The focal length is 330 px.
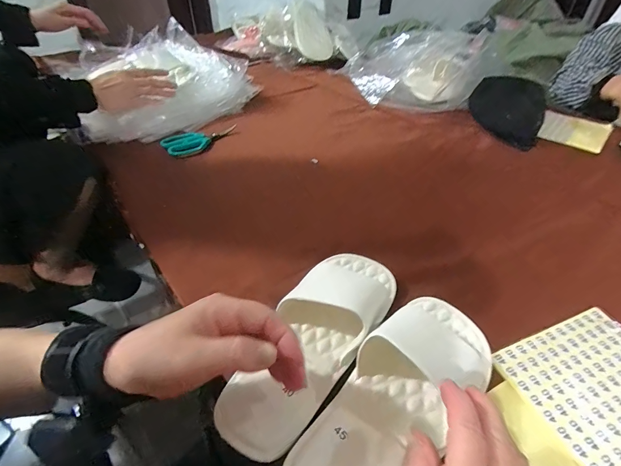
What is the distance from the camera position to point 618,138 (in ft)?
2.27

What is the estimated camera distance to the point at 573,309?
378mm

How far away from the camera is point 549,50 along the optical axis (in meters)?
1.57

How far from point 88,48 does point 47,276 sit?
2.100 ft

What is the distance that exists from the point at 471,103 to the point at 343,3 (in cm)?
143.5

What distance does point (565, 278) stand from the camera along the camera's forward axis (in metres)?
0.42

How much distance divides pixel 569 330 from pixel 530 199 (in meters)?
0.26

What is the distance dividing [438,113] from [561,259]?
1.508ft

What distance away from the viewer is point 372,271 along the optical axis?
0.39m

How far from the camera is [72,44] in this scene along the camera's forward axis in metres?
0.92

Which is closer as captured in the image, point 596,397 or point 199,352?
point 199,352

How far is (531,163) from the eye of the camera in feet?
2.05

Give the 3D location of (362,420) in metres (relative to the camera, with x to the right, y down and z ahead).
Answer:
(0.043, 0.152, 0.270)

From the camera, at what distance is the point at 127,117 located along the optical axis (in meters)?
0.69

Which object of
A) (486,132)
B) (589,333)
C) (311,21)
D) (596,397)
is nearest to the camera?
(596,397)

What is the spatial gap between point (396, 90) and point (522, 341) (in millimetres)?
715

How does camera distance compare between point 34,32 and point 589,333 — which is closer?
point 589,333

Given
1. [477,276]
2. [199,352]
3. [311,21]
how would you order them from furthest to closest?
[311,21] → [477,276] → [199,352]

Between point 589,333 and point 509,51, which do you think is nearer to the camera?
point 589,333

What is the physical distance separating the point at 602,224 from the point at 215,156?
651 mm

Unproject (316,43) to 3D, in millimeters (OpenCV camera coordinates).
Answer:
(19, -589, 1031)

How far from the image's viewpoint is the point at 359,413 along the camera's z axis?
0.27 metres

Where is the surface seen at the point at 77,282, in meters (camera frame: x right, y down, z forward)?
(-0.581, 0.122, 0.828)
